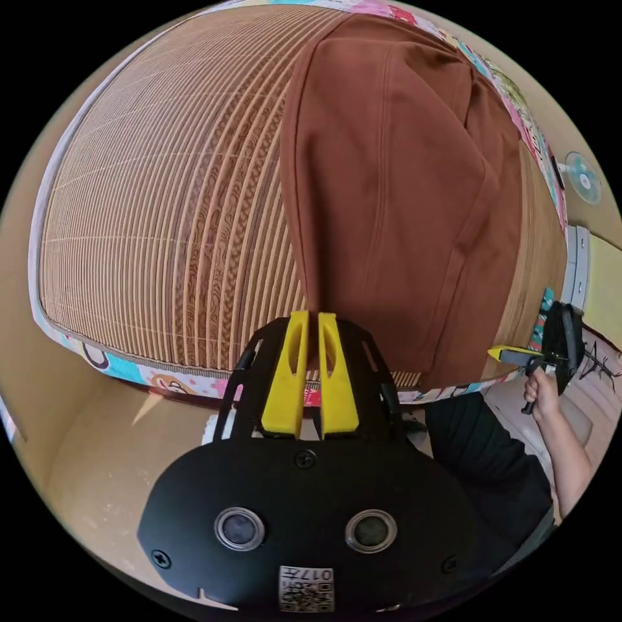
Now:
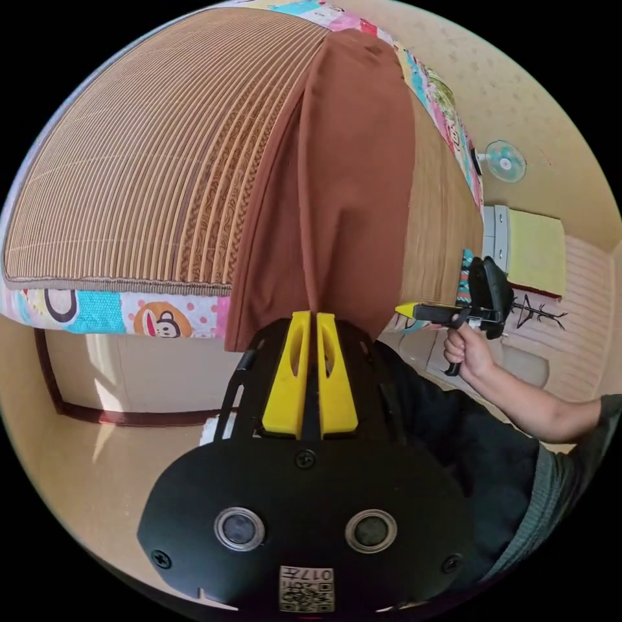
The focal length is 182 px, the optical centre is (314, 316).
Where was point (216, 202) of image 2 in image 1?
[198, 289]
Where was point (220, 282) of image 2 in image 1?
[216, 368]
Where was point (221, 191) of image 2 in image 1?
[202, 275]
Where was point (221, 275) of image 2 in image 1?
[216, 362]
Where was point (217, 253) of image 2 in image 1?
[209, 342]
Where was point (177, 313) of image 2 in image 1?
[183, 384]
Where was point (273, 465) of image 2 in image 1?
on the gripper
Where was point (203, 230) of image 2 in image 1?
[191, 320]
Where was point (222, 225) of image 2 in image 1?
[209, 315]
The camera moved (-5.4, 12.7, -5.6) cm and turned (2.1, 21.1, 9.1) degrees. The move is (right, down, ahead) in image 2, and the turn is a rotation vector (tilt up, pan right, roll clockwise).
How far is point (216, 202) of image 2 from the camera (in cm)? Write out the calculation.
In image 1: (198, 289)
Lens distortion: too large to triangulate
Depth ≈ 16.1 cm
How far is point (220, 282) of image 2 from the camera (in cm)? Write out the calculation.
In image 1: (216, 368)
Lens distortion: too large to triangulate
Depth ≈ 19.2 cm
